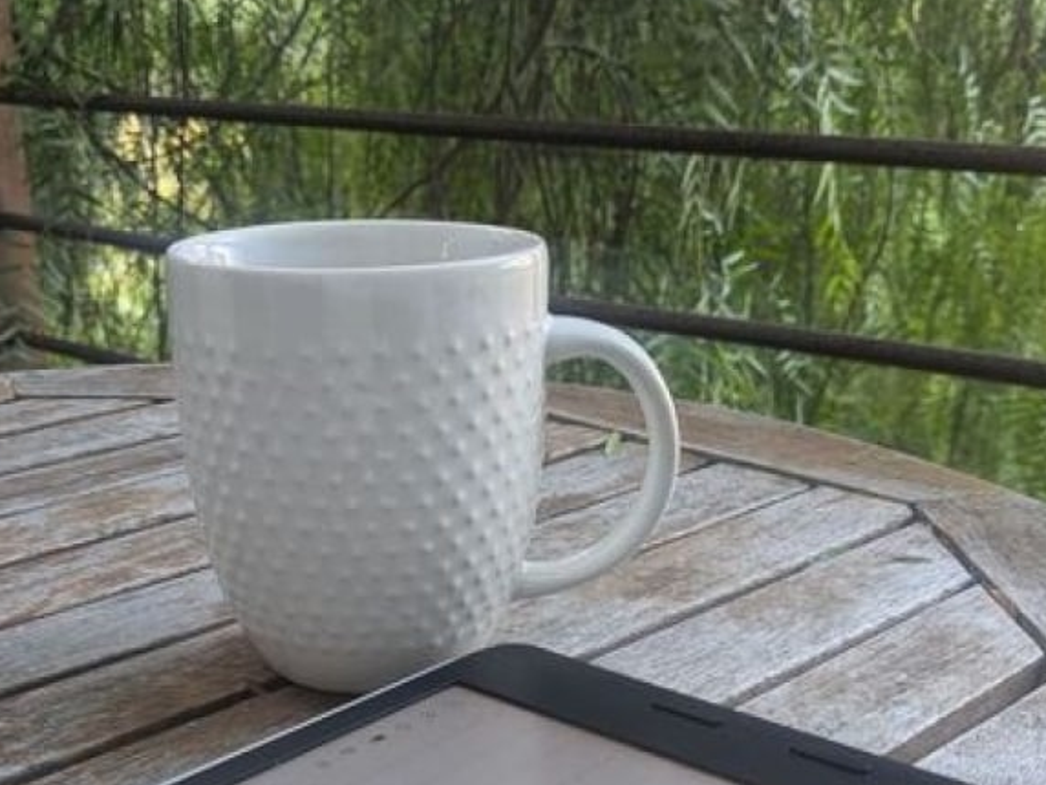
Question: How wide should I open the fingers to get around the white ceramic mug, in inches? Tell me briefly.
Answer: roughly 4.0 in

